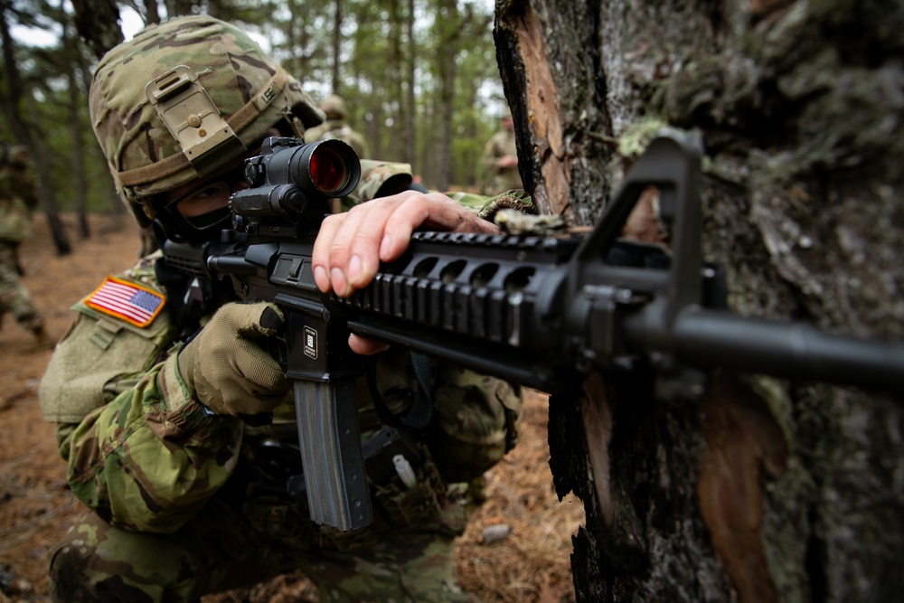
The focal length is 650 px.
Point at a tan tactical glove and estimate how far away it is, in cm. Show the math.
Pixel: (236, 361)
Endpoints: (229, 414), (244, 304)
Apparent span = sqrt((244 - 229)**2 + (414 - 304)**2) = 111 px
Physical span ~ 10.9 cm
Distance = focal length * physical span / apparent span = 650 * 10.9 / 111 = 63.8 cm
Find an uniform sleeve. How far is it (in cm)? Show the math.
Pixel: (149, 455)
Endpoints: (68, 480), (240, 426)
Apparent span = sqrt((240 - 68)**2 + (480 - 426)**2) = 180 px
Physical span ~ 19.9 cm
Distance = focal length * physical span / apparent span = 650 * 19.9 / 180 = 71.9 cm
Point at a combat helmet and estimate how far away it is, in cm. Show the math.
Pixel: (187, 106)
Endpoints: (100, 144), (281, 68)
Apparent span = sqrt((281 - 100)**2 + (144 - 68)**2) = 196 px
Physical span ~ 23.4 cm
Distance = focal length * physical span / apparent span = 650 * 23.4 / 196 = 77.6 cm
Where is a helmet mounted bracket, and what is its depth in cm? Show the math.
Pixel: (193, 119)
Endpoints: (162, 75), (222, 163)
Apparent span = sqrt((222 - 162)**2 + (163 - 75)**2) = 107 px
Physical span ~ 12.3 cm
Distance = focal length * physical span / apparent span = 650 * 12.3 / 107 = 74.7 cm
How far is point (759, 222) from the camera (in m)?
0.352
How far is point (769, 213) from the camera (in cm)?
34.8
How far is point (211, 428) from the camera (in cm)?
70.0
